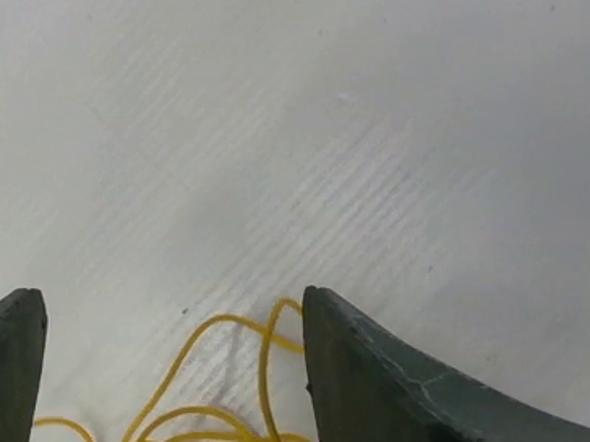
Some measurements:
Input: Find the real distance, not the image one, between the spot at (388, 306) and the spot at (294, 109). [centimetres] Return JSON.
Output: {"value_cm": 6.3}
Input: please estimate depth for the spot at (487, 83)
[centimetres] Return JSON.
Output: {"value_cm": 19.6}
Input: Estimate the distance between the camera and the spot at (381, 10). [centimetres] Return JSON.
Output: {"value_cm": 20.7}
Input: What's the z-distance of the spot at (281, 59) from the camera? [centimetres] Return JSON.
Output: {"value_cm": 21.3}
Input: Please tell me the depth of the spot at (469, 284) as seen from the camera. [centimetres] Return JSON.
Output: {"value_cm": 18.9}
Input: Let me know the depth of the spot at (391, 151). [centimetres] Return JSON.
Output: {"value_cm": 20.0}
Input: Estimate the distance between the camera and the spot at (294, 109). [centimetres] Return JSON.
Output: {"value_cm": 21.0}
